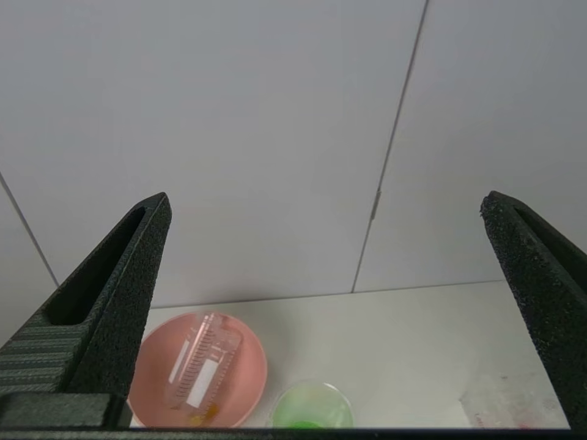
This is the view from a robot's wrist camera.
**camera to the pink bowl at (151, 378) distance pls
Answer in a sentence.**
The z-distance from the camera to the pink bowl at (151, 378) is 45.0 centimetres.

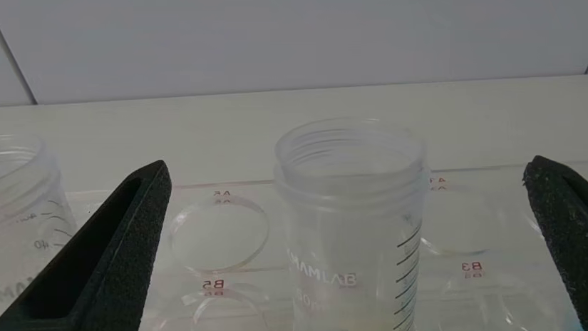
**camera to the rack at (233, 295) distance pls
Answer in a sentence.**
The z-distance from the camera to the rack at (233, 295) is 20.7 centimetres.

